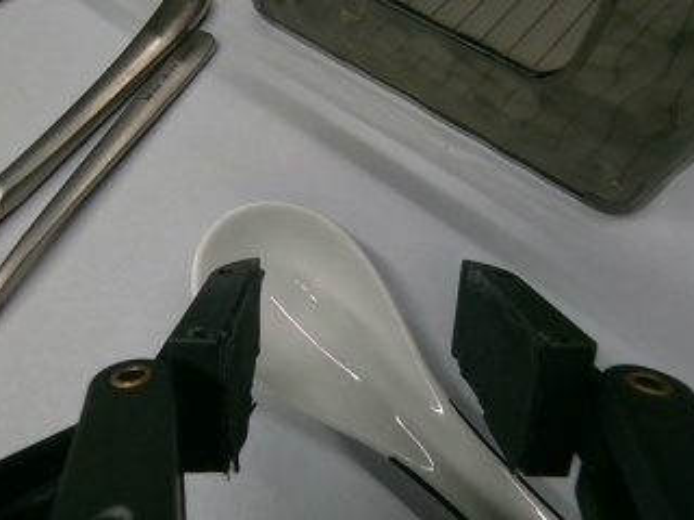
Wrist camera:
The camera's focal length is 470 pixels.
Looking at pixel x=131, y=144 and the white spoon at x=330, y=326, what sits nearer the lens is the white spoon at x=330, y=326.
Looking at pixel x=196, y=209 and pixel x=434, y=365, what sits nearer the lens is pixel x=434, y=365.
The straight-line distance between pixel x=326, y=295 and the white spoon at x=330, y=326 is 0.9 cm.
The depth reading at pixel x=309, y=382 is 12.2 cm.
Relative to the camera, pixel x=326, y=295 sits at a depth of 13.2 cm.
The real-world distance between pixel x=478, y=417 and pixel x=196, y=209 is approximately 9.9 cm.
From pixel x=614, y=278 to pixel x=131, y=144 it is 15.1 cm.
